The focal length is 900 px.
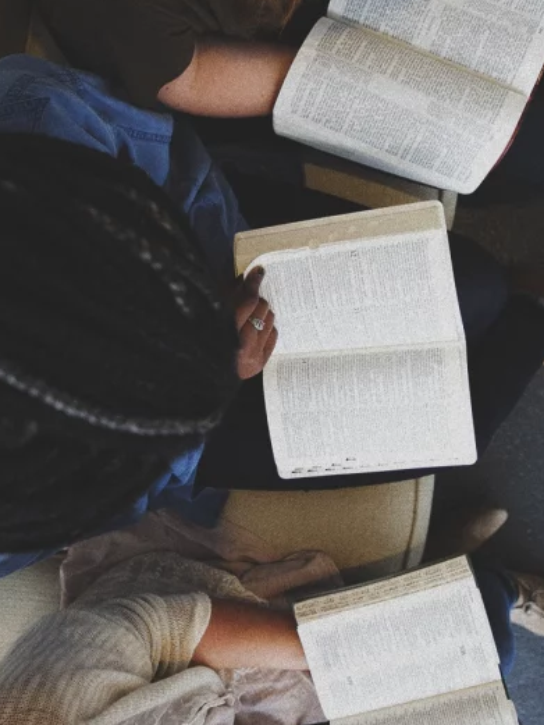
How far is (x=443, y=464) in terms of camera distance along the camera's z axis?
0.98 meters

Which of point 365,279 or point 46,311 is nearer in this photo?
point 46,311

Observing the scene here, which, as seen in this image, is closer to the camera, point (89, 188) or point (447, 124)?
point (89, 188)

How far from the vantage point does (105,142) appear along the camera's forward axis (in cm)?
78

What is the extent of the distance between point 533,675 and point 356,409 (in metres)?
0.61

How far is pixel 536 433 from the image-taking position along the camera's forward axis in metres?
1.31

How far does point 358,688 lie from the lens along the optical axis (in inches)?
41.3

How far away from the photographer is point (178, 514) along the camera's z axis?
114 cm

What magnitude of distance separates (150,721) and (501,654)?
1.44ft

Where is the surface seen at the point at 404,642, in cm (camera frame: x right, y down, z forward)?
(15, 31, 103)

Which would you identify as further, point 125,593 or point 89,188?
point 125,593

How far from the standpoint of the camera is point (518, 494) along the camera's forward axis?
1321 millimetres

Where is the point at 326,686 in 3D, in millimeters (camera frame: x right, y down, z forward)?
(63, 371, 1059)

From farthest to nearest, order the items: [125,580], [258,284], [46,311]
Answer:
1. [125,580]
2. [258,284]
3. [46,311]

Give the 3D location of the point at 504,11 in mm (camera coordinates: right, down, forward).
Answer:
(252, -379, 939)

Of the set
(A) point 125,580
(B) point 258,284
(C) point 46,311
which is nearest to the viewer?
(C) point 46,311

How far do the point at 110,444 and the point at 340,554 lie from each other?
1.96 feet

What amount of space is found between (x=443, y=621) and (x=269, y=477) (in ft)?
0.83

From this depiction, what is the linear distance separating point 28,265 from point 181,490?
1.73 ft

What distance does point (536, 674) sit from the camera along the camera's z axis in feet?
4.32

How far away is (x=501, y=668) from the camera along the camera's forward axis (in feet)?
3.63

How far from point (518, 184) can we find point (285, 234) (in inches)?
18.5

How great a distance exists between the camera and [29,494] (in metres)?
0.60
